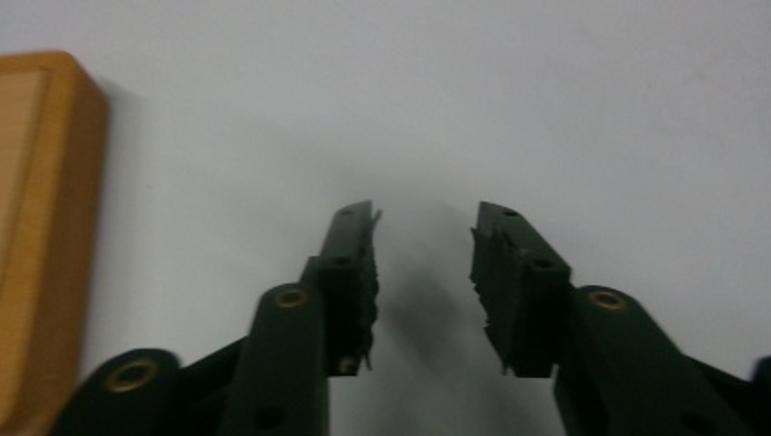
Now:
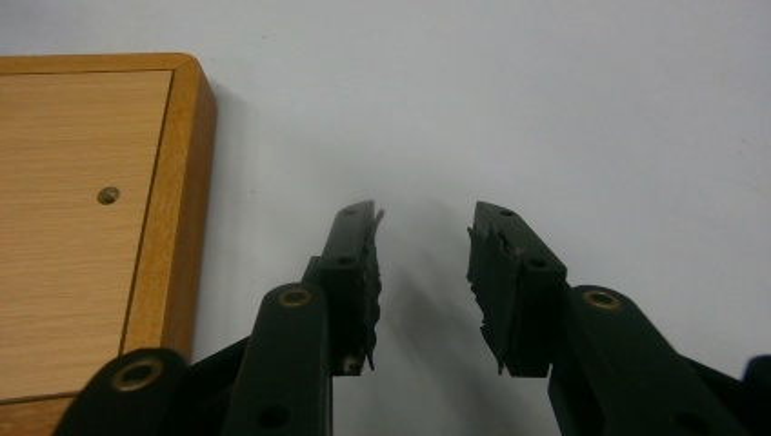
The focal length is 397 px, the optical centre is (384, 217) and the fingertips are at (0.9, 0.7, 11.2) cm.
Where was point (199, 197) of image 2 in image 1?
[83, 197]
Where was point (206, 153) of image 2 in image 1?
[93, 152]
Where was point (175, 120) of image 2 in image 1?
[50, 120]
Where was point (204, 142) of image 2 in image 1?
[88, 141]
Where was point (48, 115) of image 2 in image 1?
out of view
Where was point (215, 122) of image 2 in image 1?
[107, 120]
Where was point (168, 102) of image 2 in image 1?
[40, 102]
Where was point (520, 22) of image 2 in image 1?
out of view
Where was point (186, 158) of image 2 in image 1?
[60, 158]
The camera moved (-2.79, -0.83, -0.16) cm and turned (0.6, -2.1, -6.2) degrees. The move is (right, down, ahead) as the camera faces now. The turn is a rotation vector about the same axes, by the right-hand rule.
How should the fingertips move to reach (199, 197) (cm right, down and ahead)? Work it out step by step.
Same point in image 1: (83, 197)
Lens distortion: small
Without the rotation = (83, 197) rotated by (-0.6, 2.1, 6.2) degrees = (109, 171)
Parallax in x = 109 − 199 = -90 px
Pixels from centre = 109 − 384 = -275 px
Depth = (focal length × move right − pixels from centre × move ahead) ÷ parallax = (397 × (-2.79) − (-275) × (-0.16)) ÷ (-90) = (-1107.63 − 44) ÷ (-90) = -1151.63 ÷ (-90) = 12.8 cm
Right of the camera = (x − centre x) × depth ÷ focal length = (199 − 384) × 12.8 ÷ 397 = -6.0 cm
Down from the camera = (y − centre y) × depth ÷ focal length = (197 − 217) × 12.8 ÷ 397 = -0.6 cm
Offset = (right, down, depth) − fingertips = (-6.0, -0.6, 12.8) − (0.9, 0.7, 11.2) = (-6.9, -1.3, 1.6) cm
Between the fingers? no
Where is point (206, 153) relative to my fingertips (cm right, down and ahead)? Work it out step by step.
Same point in image 1: (93, 152)
Lens distortion: small
Without the rotation = (93, 152) rotated by (-0.6, 2.1, 6.2) degrees = (123, 128)
Parallax in x = 123 − 206 = -83 px
Pixels from centre = 123 − 384 = -261 px
Depth = (focal length × move right − pixels from centre × move ahead) ÷ parallax = (397 × (-2.79) − (-261) × (-0.16)) ÷ (-83) = (-1107.63 − 41.76) ÷ (-83) = -1149.39 ÷ (-83) = 13.8 cm
Right of the camera = (x − centre x) × depth ÷ focal length = (206 − 384) × 13.8 ÷ 397 = -6.2 cm
Down from the camera = (y − centre y) × depth ÷ focal length = (153 − 217) × 13.8 ÷ 397 = -2.2 cm
Offset = (right, down, depth) − fingertips = (-6.2, -2.2, 13.8) − (0.9, 0.7, 11.2) = (-7.1, -2.9, 2.6) cm
Between the fingers? no
